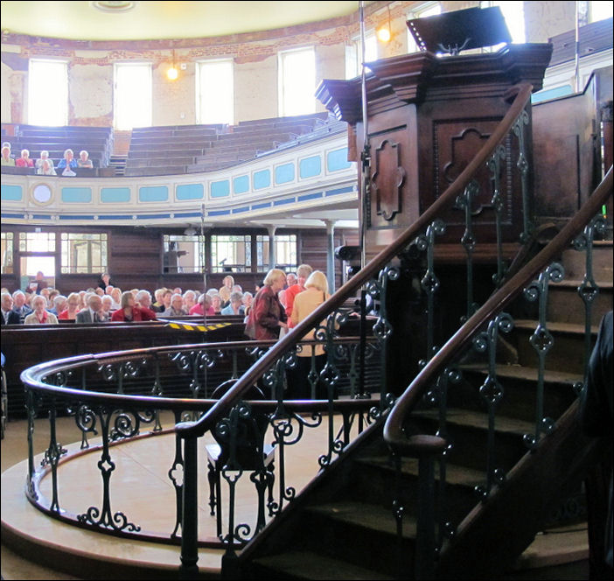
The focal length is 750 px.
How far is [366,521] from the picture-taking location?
2.71m

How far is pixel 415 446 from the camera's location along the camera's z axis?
207cm

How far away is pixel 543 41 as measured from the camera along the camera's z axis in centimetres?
260

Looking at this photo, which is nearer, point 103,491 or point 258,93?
point 103,491

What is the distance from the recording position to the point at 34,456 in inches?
187

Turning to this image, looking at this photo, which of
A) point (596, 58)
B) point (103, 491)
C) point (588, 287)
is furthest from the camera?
point (596, 58)

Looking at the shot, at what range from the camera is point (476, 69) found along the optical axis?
10.9 ft

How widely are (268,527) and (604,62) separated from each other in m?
4.89

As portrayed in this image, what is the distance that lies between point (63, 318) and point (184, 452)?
6.30m

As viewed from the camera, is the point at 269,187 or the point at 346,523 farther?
the point at 269,187

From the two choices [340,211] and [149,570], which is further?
[340,211]

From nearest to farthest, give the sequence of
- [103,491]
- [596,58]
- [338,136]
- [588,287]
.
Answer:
[588,287] → [103,491] → [596,58] → [338,136]

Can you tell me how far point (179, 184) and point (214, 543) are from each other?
38.8 feet

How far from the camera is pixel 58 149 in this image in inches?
577

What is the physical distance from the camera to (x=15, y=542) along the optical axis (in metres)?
3.18

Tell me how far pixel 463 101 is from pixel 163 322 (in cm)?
445

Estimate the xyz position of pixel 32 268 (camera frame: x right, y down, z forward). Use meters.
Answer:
(-3.10, -0.25, 8.51)

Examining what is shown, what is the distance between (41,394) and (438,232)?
6.48 feet

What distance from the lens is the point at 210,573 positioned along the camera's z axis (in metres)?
2.72

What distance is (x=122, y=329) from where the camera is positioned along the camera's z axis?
703cm

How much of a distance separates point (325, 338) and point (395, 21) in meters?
1.48

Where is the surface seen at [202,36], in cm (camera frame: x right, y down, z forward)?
(-18, -44, 132)

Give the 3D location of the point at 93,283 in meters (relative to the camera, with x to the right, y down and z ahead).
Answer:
(-4.29, -0.15, 15.12)
